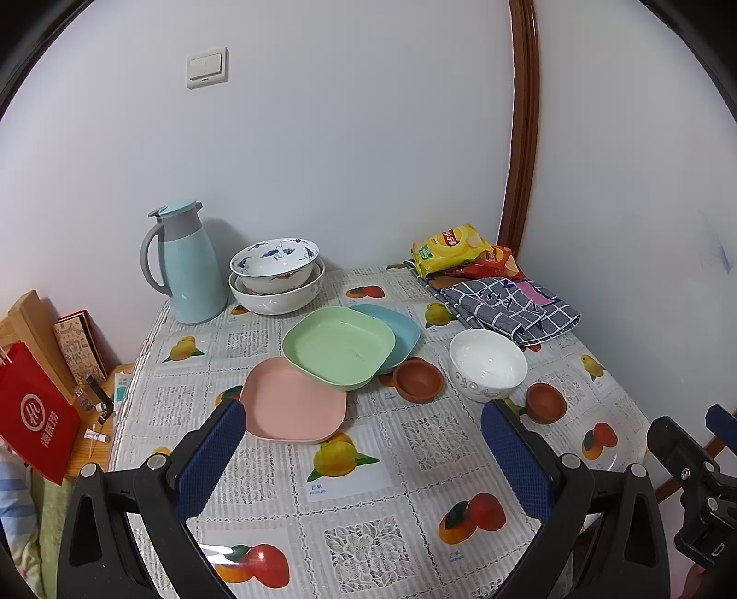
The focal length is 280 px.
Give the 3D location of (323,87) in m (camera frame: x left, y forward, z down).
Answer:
(0.085, 0.445, -0.495)

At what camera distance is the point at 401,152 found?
0.583 meters

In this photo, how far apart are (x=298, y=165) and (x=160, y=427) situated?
56.2 centimetres

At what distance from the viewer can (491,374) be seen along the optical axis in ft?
1.356

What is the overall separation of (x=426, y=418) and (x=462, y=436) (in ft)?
0.182

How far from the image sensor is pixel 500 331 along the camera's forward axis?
0.440 m

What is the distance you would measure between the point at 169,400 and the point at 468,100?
3.008ft

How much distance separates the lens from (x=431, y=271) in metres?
0.626

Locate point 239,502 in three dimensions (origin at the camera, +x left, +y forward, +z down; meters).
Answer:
(0.141, 0.251, 0.206)

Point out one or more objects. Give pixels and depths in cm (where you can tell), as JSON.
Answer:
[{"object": "folded checked cloth", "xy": [509, 304], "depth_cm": 53.2}, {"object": "blue plate", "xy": [402, 328], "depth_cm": 48.8}, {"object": "green plate", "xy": [339, 348], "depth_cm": 41.3}, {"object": "red bag", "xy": [37, 415]}, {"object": "white bowl", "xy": [487, 364], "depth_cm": 42.1}, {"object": "table", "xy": [359, 502], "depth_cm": 26.5}]

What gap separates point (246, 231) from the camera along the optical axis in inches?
22.83

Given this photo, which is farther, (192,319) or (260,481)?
(192,319)

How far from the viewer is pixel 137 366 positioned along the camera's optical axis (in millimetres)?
400

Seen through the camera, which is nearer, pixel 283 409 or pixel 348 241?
pixel 283 409

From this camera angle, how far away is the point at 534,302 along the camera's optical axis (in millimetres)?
530

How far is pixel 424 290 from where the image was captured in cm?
62.4

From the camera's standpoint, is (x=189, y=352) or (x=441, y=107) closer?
(x=189, y=352)

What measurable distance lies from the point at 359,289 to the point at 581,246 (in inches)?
22.90
